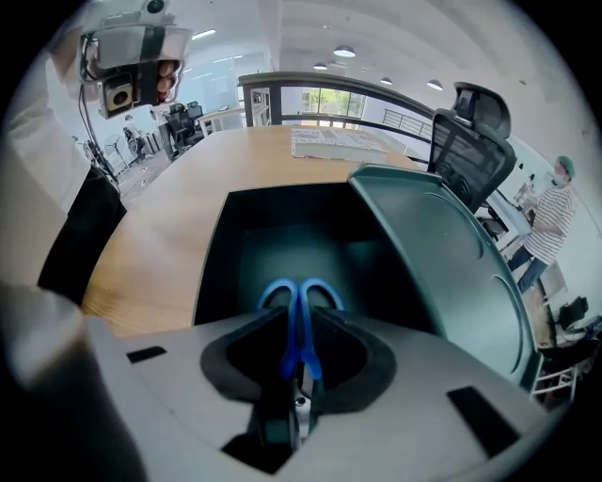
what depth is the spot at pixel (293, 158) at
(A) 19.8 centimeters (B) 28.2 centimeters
B
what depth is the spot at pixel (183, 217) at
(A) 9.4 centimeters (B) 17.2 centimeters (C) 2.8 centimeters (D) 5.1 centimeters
B
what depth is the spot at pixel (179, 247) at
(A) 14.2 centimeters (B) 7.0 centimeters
A
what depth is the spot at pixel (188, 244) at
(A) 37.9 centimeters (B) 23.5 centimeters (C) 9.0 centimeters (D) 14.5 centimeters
D
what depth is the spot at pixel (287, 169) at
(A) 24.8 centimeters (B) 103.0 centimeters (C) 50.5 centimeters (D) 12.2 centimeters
A
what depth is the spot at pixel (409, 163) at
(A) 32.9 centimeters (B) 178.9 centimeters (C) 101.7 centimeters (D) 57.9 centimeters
A
